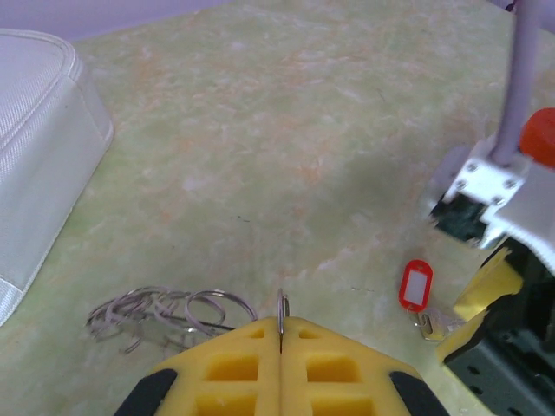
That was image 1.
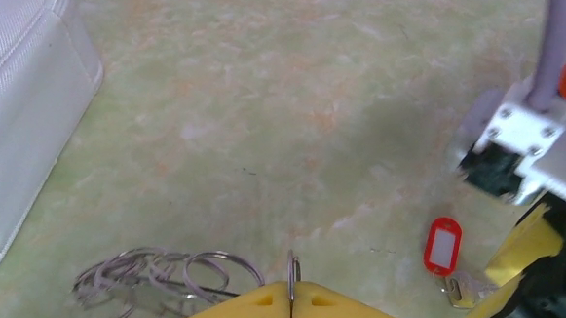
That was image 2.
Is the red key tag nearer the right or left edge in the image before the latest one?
Right.
